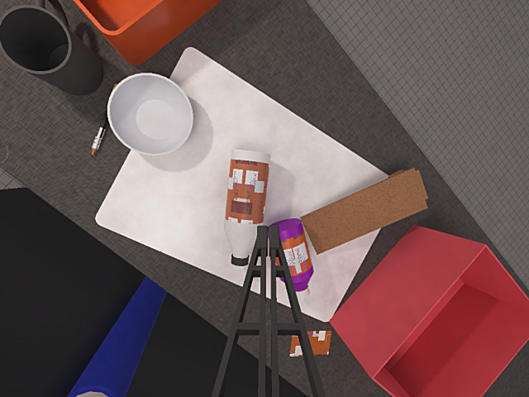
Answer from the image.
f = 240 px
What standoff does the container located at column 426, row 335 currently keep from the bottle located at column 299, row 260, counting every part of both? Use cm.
10.4 cm
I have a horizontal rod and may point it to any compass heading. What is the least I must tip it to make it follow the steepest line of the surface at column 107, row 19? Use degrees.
0°
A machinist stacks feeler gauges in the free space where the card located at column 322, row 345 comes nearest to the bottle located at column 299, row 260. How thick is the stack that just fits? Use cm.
9.9 cm
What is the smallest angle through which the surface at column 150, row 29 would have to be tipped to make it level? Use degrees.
90°
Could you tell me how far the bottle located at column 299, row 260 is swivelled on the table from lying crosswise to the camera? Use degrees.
74°
